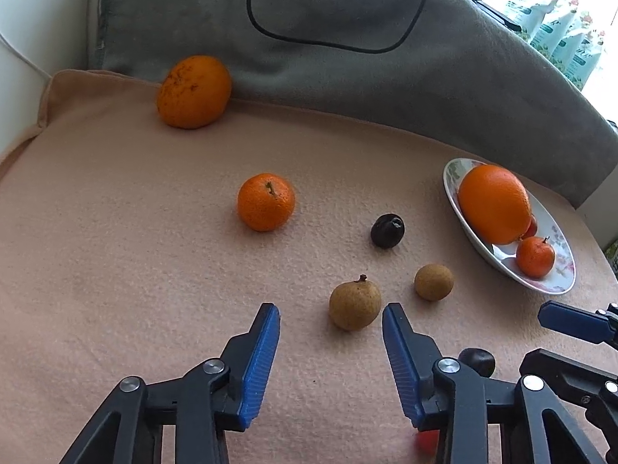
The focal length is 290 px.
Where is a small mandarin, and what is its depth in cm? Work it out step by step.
Pixel: (266, 201)
Edge pixels: (236, 202), (295, 202)
Size in the image = 295 - 236 = 59 px
True size: about 3.7 cm
Depth = focal length * true size / size in the image = 290 * 3.7 / 59 = 18.2 cm
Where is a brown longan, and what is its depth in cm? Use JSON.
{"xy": [354, 303], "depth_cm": 14.4}
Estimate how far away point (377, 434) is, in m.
0.117
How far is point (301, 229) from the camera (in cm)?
19.5
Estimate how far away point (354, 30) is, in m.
0.227
